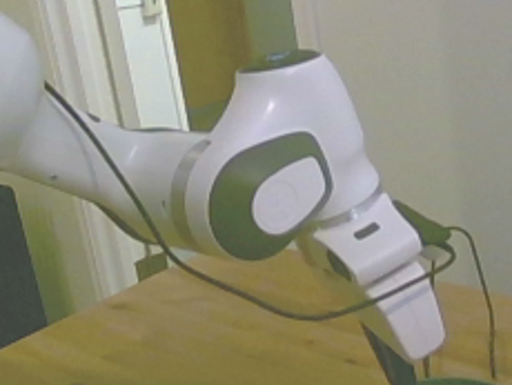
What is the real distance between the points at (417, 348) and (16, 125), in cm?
35.5
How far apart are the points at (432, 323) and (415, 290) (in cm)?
3.3
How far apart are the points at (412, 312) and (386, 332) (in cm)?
4.7
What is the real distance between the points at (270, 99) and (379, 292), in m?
0.173
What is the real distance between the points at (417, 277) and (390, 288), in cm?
2.4
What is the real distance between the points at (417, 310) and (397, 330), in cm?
2.2
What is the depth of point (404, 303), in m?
0.681
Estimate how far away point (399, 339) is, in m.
0.685
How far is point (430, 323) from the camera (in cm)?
69.3
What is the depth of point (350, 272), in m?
0.676
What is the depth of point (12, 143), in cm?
50.5
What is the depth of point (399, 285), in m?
0.682
